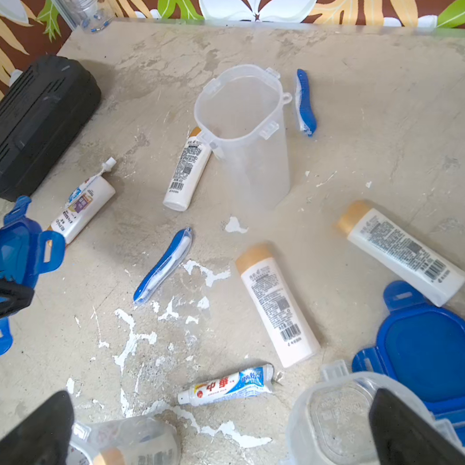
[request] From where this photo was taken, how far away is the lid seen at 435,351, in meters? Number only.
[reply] 0.268
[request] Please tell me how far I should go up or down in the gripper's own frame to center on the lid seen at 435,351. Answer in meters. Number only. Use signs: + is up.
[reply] -0.117
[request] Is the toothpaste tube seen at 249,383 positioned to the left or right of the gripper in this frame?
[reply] right
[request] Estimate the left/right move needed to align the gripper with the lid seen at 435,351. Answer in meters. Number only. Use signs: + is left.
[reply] -0.192
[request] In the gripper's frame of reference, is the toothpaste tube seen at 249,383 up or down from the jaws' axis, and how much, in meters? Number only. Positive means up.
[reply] -0.168
